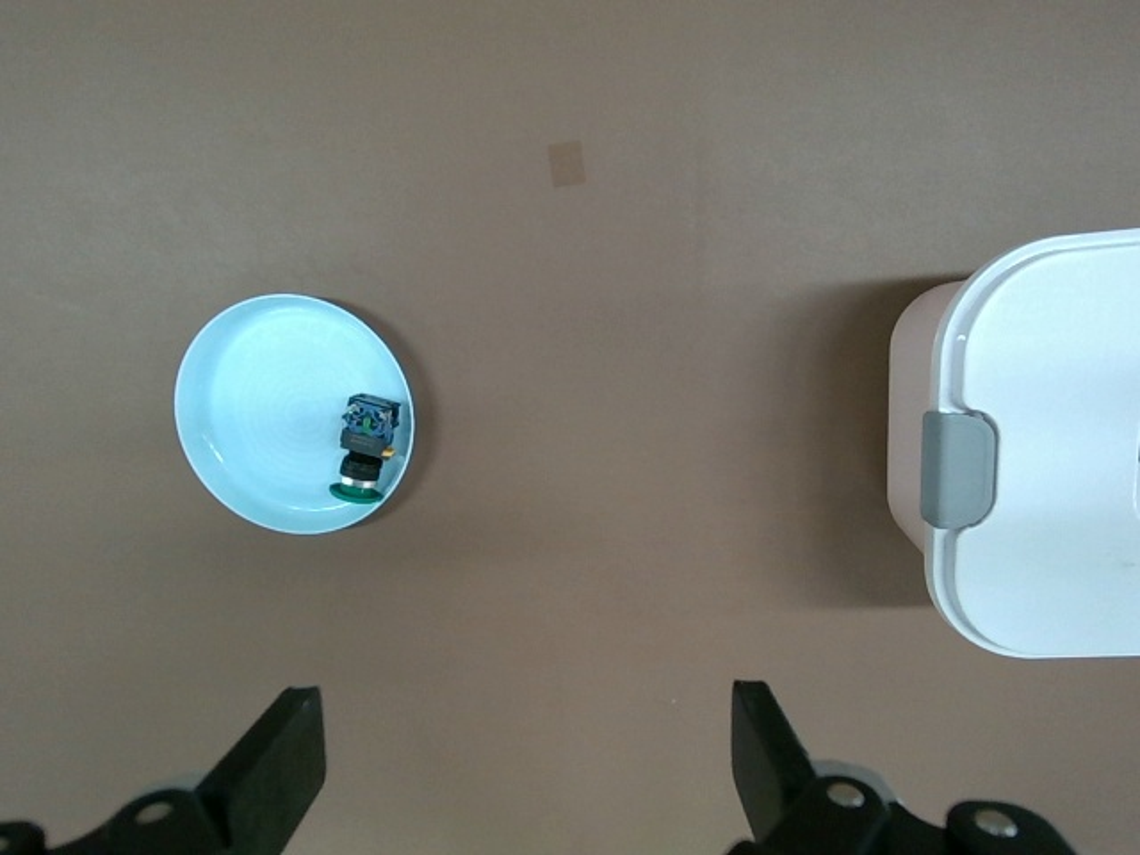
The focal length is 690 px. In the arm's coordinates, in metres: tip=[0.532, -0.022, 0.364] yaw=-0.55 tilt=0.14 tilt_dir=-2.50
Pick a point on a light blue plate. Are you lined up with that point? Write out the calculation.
Light blue plate: pixel (271, 373)
Where the gripper would land: (587, 411)
Error right in the picture ≈ -0.244 m
Error up in the picture ≈ 0.034 m
Picture right, in the arm's axes = (cos(yaw), sin(yaw)) = (cos(-0.55), sin(-0.55)) = (0.853, -0.523)
Picture up, in the arm's axes = (-sin(yaw), cos(yaw)) = (0.523, 0.853)
Move = error right · picture right + error up · picture up = -0.244 · (0.853, -0.523) + 0.034 · (0.523, 0.853) = (-0.190, 0.157) m
Target = tip + move = (0.532, -0.022) + (-0.190, 0.157) = (0.342, 0.135) m
Length of the move = √((-0.190)² + 0.157²) = 0.246 m
Lined up (within 0.02 m)? 0.246 ≥ 0.02, so no
